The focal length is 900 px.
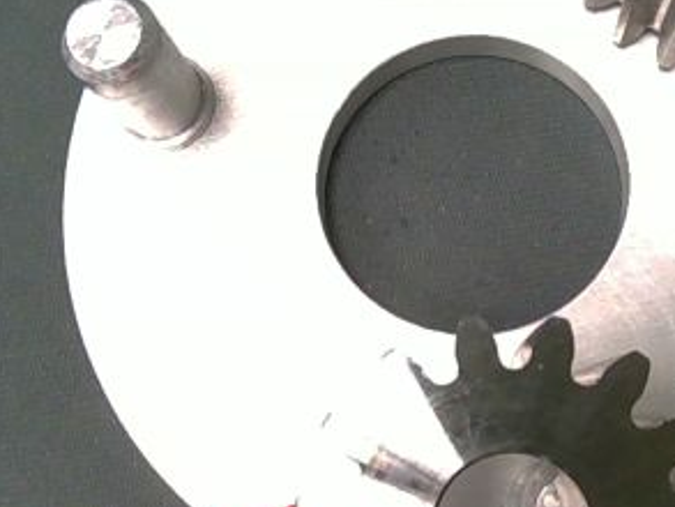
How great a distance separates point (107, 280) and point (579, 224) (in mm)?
77

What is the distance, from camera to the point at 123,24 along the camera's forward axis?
12.8 centimetres

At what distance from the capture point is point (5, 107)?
16.5 cm

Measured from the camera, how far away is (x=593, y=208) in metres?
0.14

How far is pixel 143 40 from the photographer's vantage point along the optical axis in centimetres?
12.8

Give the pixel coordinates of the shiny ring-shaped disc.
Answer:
(238, 296)

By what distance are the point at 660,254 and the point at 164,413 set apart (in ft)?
0.27

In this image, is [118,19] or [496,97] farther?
[496,97]

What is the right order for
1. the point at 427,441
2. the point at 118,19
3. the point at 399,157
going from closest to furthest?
the point at 427,441 < the point at 118,19 < the point at 399,157

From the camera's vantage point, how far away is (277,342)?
5.56 inches

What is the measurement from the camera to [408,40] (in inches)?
5.89

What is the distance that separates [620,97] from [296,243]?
0.186ft

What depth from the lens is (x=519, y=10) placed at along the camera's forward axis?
14.8 centimetres

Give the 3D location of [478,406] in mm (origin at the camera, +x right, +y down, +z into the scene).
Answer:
(13, 14, 81)

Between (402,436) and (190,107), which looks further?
(190,107)

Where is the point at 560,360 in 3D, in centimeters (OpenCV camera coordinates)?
(2.1, 1.0, 8.2)

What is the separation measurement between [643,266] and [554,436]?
65 millimetres

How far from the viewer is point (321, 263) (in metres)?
0.14
